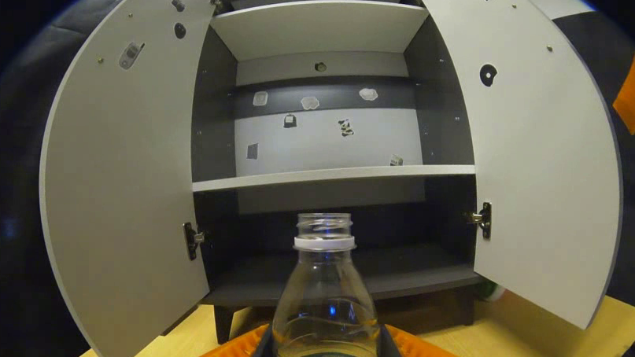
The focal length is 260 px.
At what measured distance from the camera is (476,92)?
0.325 m

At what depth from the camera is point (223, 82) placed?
553 mm

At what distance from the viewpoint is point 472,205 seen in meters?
0.368

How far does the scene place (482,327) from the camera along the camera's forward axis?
1.056ft

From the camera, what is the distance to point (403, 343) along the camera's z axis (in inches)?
4.01

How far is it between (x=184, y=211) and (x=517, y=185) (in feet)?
1.514

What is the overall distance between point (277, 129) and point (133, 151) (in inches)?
17.21

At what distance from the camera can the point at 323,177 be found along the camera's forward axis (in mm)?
340

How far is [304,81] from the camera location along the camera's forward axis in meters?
0.649

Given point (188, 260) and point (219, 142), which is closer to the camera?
point (188, 260)

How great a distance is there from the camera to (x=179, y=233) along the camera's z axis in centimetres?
30.4

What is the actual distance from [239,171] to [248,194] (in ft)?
0.278

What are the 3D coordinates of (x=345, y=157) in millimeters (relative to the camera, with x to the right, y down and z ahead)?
(71, -61, 636)

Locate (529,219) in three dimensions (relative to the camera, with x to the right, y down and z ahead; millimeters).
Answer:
(263, 44, 226)

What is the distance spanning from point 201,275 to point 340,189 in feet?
1.256

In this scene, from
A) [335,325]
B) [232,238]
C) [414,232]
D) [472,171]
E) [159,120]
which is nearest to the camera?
[335,325]

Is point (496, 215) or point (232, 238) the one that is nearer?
point (496, 215)
